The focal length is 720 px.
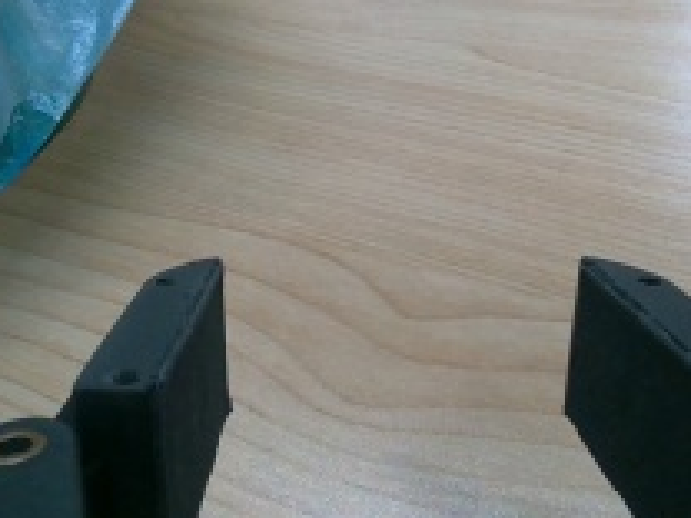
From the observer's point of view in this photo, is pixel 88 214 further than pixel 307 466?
Yes

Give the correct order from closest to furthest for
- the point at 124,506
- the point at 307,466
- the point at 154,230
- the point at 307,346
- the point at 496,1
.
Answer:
the point at 124,506 → the point at 307,466 → the point at 307,346 → the point at 154,230 → the point at 496,1

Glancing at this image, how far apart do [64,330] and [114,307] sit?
1.3 centimetres

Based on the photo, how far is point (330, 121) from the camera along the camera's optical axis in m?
0.216

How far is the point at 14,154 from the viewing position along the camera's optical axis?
166 millimetres

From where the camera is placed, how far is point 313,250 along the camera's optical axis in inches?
7.08

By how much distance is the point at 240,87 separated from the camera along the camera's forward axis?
235 mm

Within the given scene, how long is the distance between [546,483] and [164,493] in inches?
3.26

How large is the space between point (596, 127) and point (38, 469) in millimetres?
175

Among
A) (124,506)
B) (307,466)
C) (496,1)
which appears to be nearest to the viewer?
(124,506)

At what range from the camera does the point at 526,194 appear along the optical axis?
0.604 feet

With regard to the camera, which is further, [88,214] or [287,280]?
[88,214]

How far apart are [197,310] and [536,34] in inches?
7.25

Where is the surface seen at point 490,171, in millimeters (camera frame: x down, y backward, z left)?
(-23, -192, -38)

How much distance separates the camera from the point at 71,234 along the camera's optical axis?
19.5 centimetres

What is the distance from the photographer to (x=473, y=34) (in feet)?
0.786

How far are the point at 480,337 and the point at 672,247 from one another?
51mm

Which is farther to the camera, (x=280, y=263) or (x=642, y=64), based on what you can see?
(x=642, y=64)

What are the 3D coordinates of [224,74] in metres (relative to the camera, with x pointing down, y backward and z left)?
(-0.061, -0.242, 0.040)

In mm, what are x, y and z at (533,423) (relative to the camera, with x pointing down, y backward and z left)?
(32, -140, -36)

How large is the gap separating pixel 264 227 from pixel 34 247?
0.063 m

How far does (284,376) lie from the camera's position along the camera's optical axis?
154mm

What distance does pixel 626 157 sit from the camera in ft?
0.618
